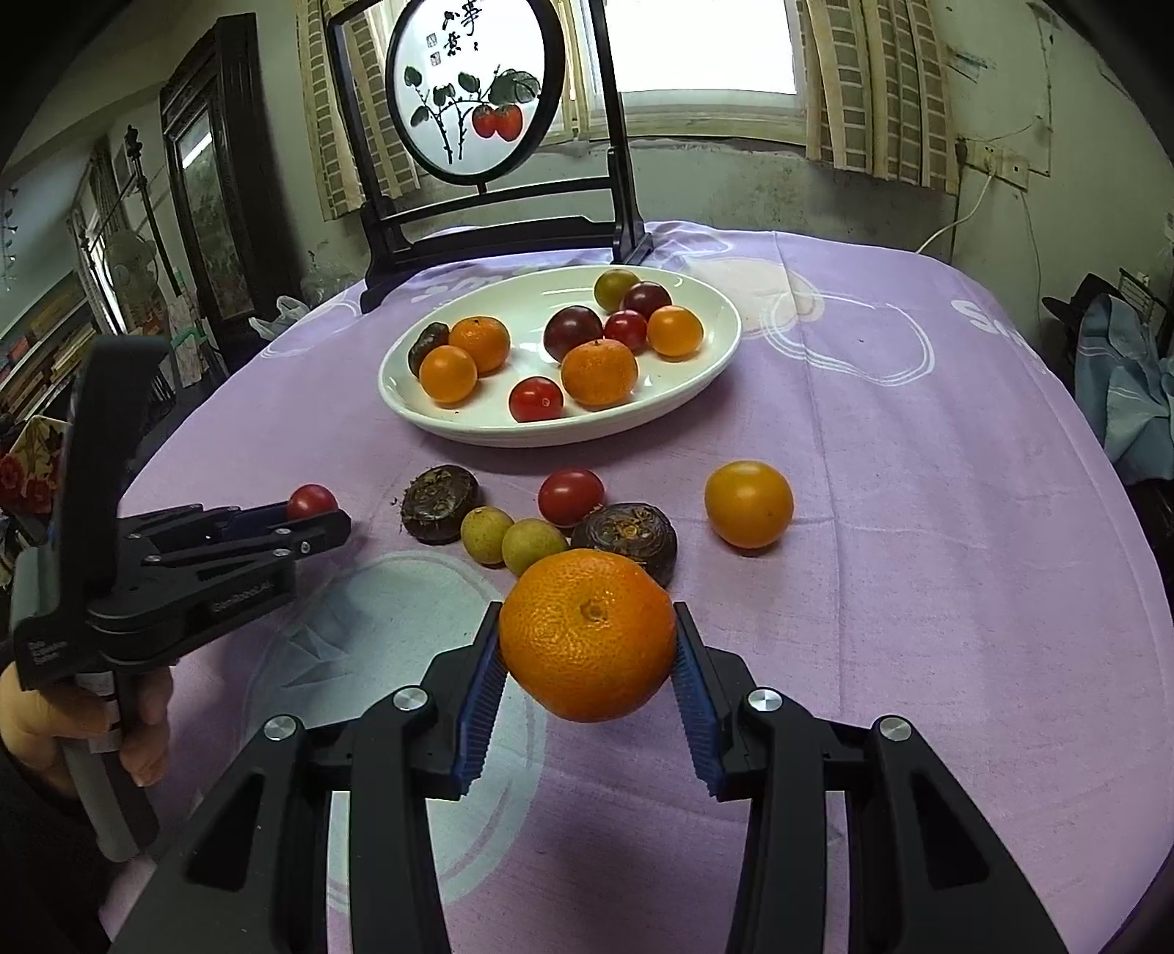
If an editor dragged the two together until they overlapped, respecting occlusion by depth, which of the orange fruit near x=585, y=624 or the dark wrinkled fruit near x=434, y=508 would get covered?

The dark wrinkled fruit.

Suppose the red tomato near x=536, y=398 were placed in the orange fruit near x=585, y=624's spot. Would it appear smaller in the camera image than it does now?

No.

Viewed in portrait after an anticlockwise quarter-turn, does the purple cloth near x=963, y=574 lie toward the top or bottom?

Top.

